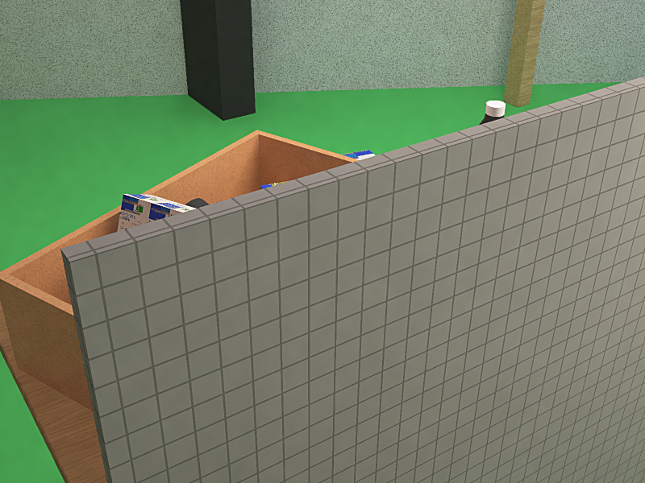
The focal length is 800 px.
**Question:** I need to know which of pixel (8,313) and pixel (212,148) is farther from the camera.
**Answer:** Pixel (212,148).

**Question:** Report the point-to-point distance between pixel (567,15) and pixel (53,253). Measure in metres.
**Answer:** Approx. 4.057 m.

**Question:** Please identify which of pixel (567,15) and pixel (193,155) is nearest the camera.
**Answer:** Pixel (193,155).

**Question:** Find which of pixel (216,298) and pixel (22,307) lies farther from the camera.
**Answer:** Pixel (22,307).

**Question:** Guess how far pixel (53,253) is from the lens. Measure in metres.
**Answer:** Approx. 1.173 m.

